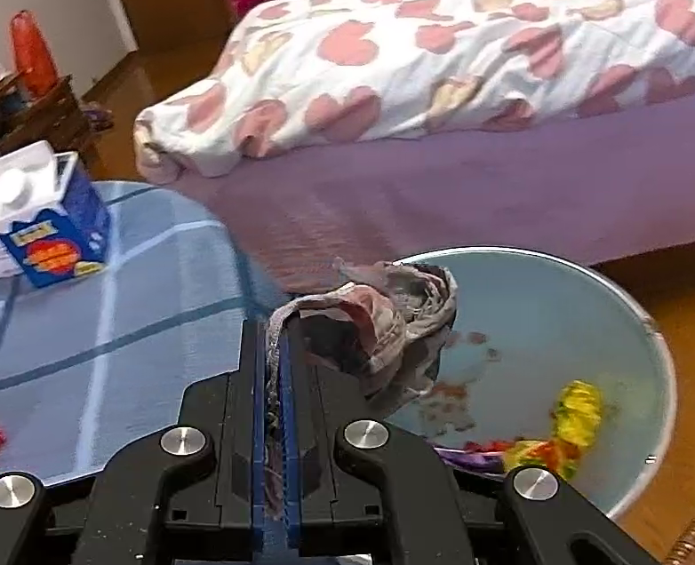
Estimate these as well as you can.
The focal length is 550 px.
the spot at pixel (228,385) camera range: 10.0 centimetres
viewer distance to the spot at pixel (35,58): 180.1 centimetres
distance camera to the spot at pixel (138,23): 359.6 centimetres
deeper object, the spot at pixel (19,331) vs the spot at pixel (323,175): the spot at pixel (323,175)
